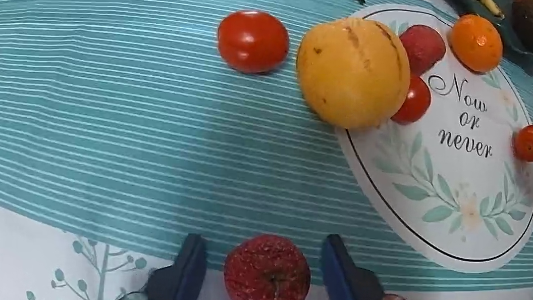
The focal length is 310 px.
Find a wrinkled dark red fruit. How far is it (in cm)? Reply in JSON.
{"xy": [267, 277], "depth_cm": 10.2}
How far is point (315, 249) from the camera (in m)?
0.13
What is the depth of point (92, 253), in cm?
11.8
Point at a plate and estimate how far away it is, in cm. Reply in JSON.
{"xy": [447, 181], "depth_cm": 15.7}
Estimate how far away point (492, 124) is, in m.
0.18
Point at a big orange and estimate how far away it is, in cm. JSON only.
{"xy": [475, 42], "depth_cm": 17.2}
